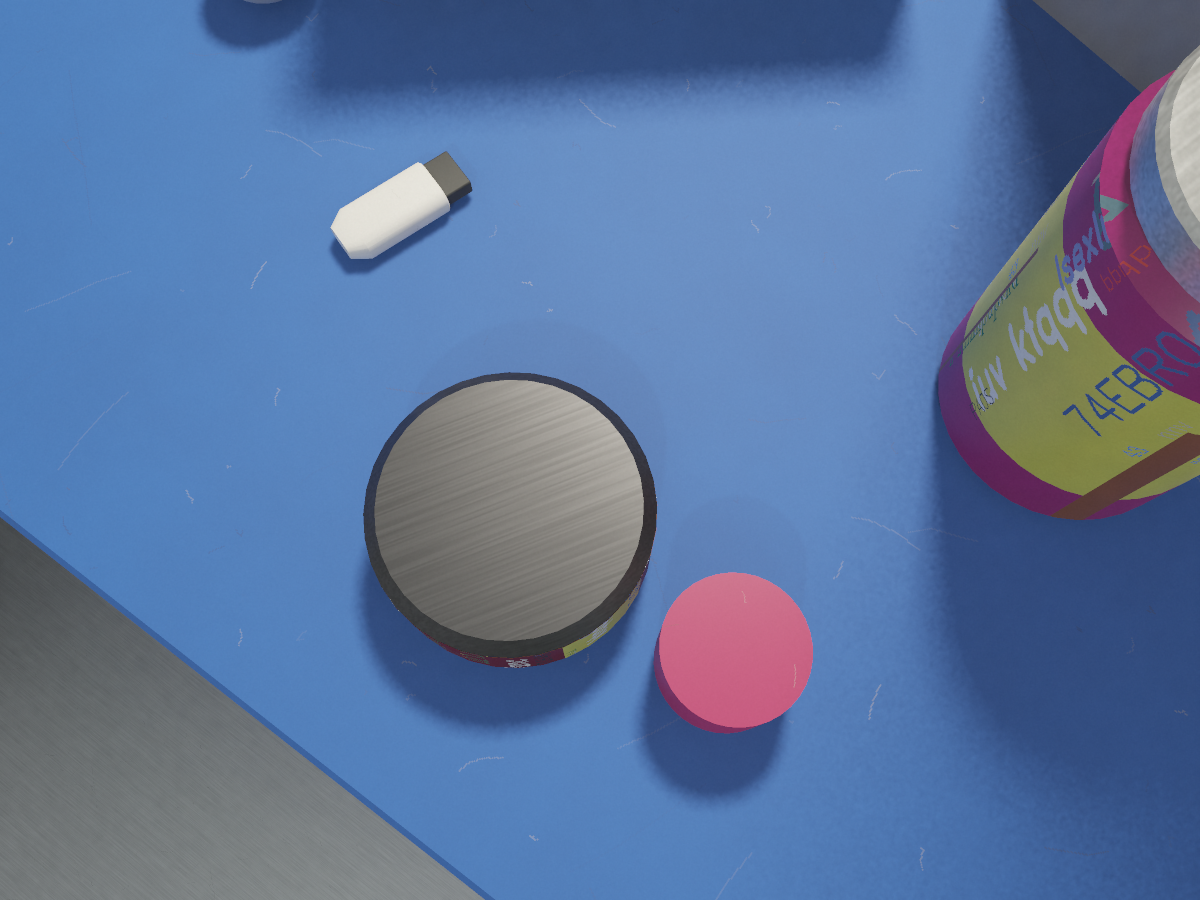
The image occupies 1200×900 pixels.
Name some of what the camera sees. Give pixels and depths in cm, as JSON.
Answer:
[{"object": "can", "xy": [511, 519], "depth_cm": 30.4}, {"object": "cylinder", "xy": [732, 653], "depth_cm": 29.5}]

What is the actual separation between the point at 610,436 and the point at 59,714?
1.067 m

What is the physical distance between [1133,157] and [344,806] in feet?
3.511

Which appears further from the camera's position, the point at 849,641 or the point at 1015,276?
the point at 849,641

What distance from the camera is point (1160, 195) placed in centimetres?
21.6

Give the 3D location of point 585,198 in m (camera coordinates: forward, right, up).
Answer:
(0.375, -0.005, 0.088)

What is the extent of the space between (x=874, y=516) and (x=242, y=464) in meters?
0.204

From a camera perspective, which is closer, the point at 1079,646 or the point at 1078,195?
the point at 1078,195

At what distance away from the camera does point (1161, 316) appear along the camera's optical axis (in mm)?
226

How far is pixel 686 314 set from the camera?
1.186 feet

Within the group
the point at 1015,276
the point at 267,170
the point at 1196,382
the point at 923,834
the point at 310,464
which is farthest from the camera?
the point at 267,170

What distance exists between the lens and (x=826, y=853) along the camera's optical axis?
31.0 cm

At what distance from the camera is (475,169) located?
378mm

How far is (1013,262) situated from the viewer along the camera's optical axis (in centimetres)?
29.3

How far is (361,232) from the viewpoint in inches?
14.08

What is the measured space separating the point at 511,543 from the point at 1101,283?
16.4 cm

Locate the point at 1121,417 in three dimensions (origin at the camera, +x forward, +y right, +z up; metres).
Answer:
(0.262, 0.128, 0.008)

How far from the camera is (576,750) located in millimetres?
319
